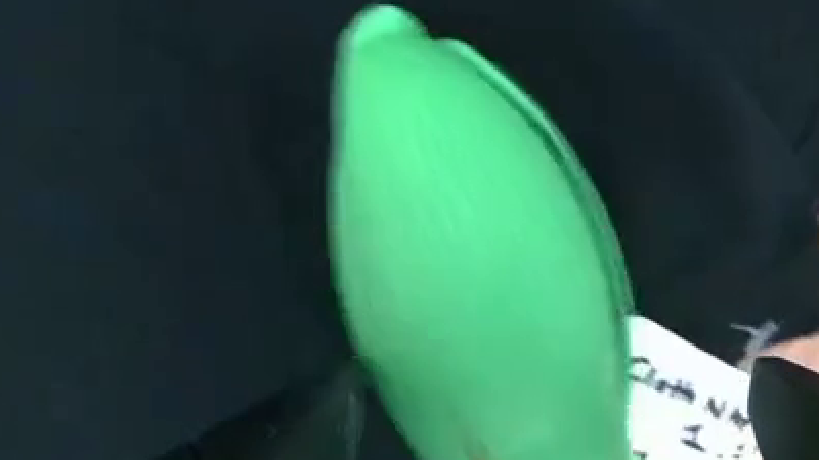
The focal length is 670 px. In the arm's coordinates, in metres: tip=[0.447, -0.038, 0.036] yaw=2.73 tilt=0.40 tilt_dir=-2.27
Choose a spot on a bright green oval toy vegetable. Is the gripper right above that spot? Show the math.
Bright green oval toy vegetable: at (469, 338)
Going straight down, the gripper lands at: (562, 382)
Gap right in the image ~ -0.015 m
Gap up in the image ~ 0.008 m
Image right, in the arm's axes = (cos(yaw), sin(yaw)) = (cos(2.73), sin(2.73)) = (-0.916, 0.400)
Image up, in the arm's axes = (-sin(yaw), cos(yaw)) = (-0.400, -0.916)
Move = gap right * image right + gap up * image up = -0.015 * (-0.916, 0.400) + 0.008 * (-0.400, -0.916) = (0.011, -0.013) m
Goal = tip + move = (0.447, -0.038) + (0.011, -0.013) = (0.458, -0.051) m
Length of the move = sqrt(0.011**2 + (-0.013)**2) = 0.017 m
Lined up (within 0.02 m)? 0.017 < 0.02, so yes
